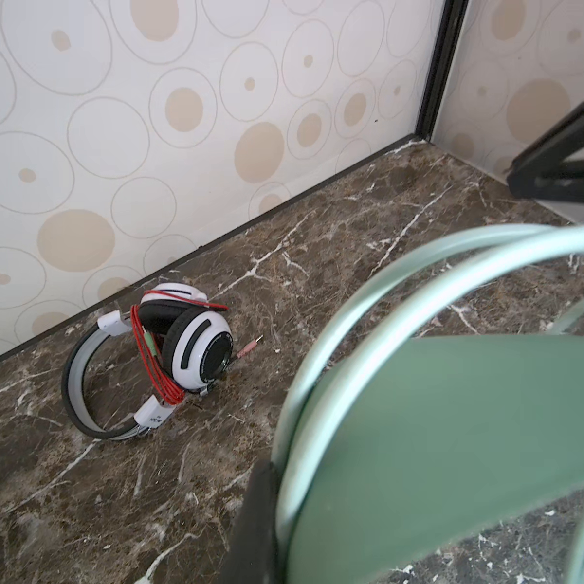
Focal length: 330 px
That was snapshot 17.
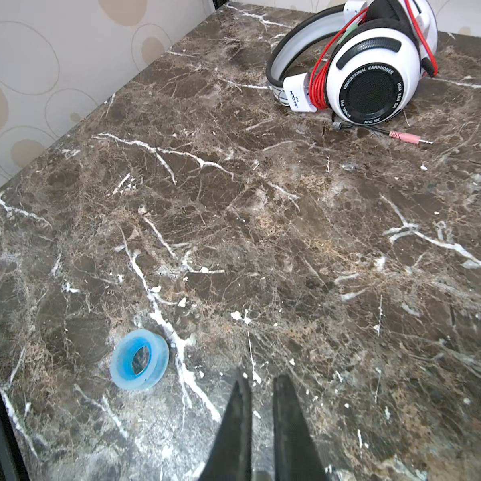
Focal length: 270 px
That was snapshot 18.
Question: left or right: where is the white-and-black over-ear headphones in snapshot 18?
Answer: Right

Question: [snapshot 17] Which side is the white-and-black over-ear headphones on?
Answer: Left

